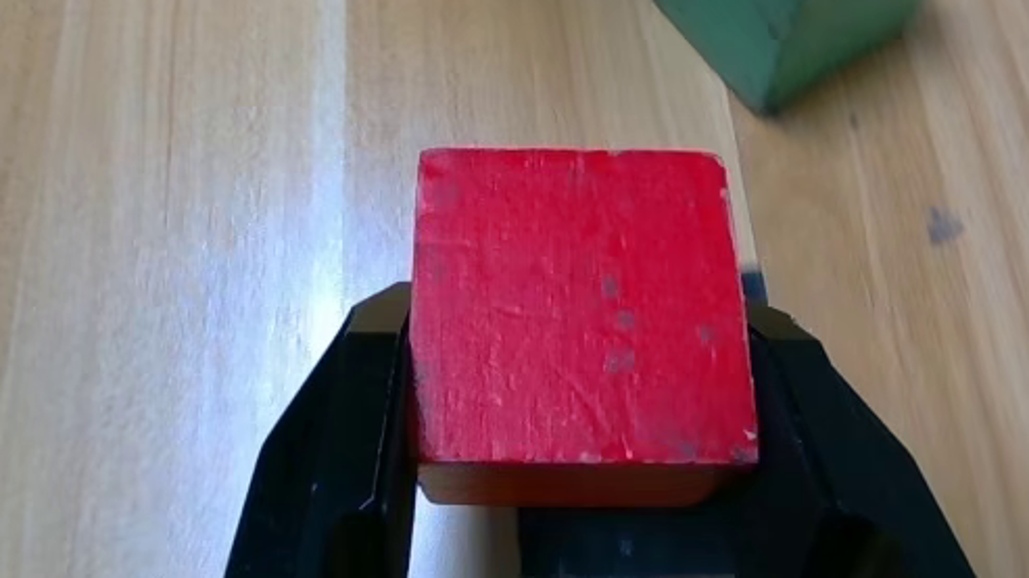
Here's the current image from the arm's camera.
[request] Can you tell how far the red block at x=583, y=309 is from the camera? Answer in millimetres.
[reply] Around 110 mm.
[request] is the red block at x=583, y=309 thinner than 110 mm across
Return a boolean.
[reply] True
